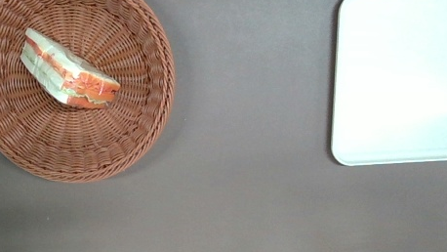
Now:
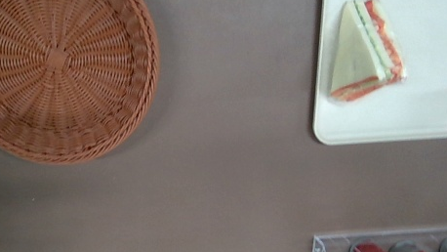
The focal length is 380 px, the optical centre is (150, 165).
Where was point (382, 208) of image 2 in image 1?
[406, 233]
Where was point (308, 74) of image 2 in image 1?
[325, 95]
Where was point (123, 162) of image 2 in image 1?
[138, 182]
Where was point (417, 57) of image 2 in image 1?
[437, 77]
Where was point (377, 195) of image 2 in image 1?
[400, 220]
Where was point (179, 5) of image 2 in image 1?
[194, 27]
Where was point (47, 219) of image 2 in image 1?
[61, 238]
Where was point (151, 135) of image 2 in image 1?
[167, 155]
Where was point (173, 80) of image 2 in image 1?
[188, 100]
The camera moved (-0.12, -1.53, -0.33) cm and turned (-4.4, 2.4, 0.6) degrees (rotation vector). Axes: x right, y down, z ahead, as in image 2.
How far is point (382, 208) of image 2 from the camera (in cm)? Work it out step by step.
Match in image 1: (406, 233)
Lens distortion: small
With the camera's turn undone = (406, 233) rotated by (4.4, -2.4, -0.6) degrees = (382, 199)
Shift in y = 199 - 208 = -9 px, too small to triangulate
Estimated depth ≈ 67.0 cm
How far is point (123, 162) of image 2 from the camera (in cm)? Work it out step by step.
Match in image 1: (138, 182)
Lens distortion: small
With the camera's turn undone = (138, 182) rotated by (4.4, -2.4, -0.6) degrees = (122, 153)
Shift in y = 153 - 162 = -9 px, too small to triangulate
Estimated depth ≈ 62.3 cm
